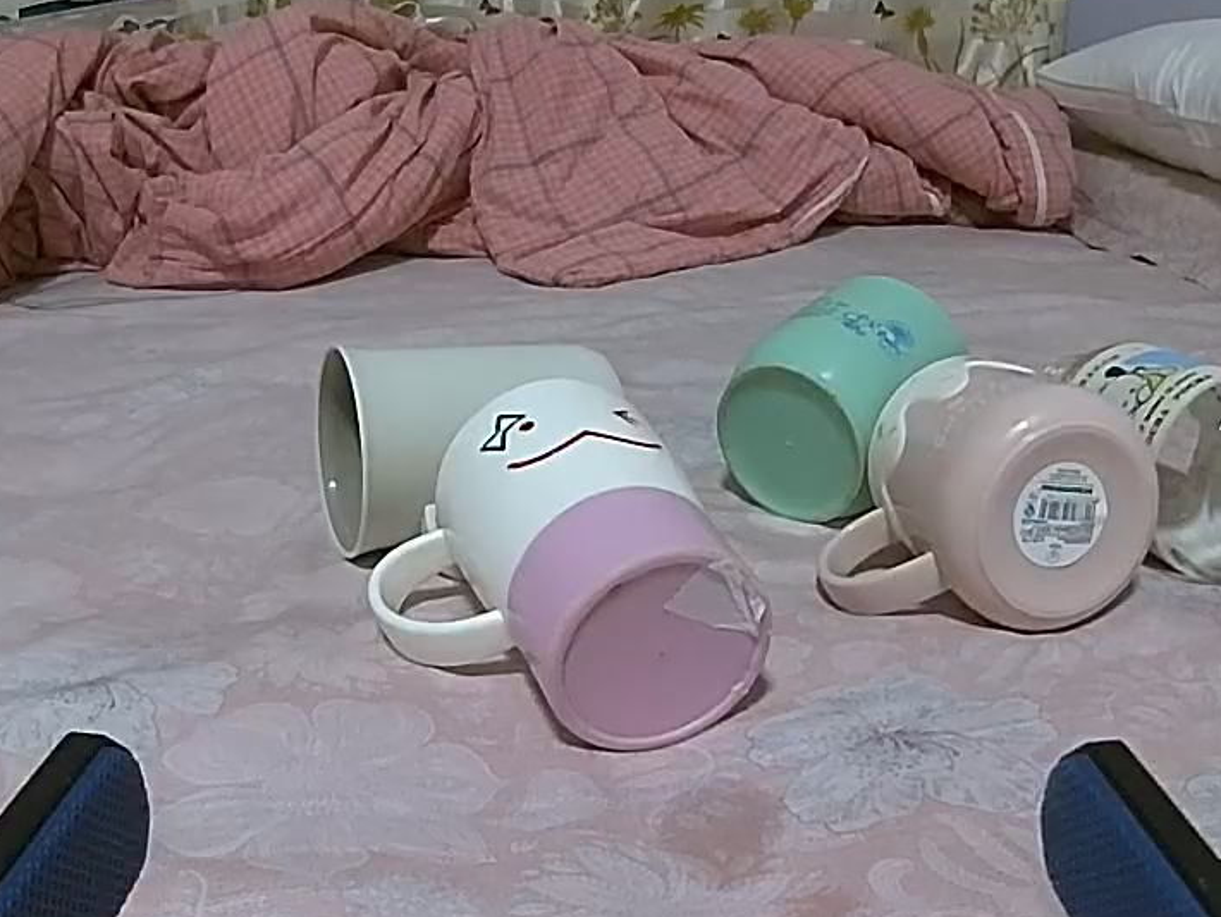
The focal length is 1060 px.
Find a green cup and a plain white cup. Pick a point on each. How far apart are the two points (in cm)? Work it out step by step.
Green cup: pixel (826, 406), depth: about 40.5 cm
Plain white cup: pixel (404, 441), depth: about 37.4 cm
Offset across the image: about 15.9 cm
Depth offset = 40.5 - 37.4 = 3.1 cm
Total distance = sqrt(offset across the image^2 + depth offset^2) = sqrt(15.9^2 + 3.1^2) = 16.2 cm
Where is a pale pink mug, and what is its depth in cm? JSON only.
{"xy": [1024, 501], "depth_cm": 31.3}
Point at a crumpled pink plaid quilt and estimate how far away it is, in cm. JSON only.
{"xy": [387, 166], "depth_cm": 99.9}
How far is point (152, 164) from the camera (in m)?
1.038
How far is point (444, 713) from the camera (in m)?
0.287
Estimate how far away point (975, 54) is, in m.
1.268
